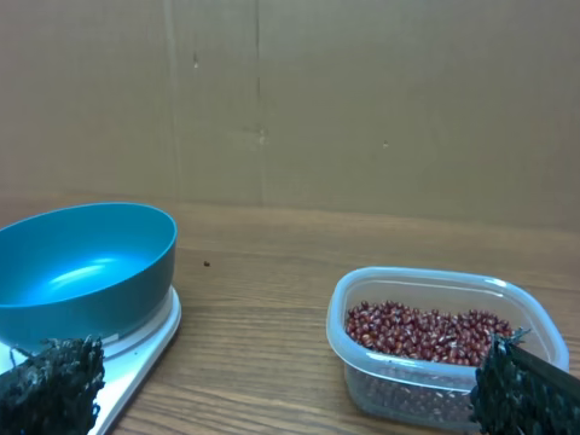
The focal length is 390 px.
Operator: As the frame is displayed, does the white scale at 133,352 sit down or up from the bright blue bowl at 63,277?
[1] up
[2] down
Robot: [2] down
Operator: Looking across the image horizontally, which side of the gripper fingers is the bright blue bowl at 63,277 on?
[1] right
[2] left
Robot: [2] left
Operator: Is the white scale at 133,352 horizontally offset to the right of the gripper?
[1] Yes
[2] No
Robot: [2] No
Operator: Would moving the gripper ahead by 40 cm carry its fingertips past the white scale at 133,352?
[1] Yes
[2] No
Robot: [1] Yes
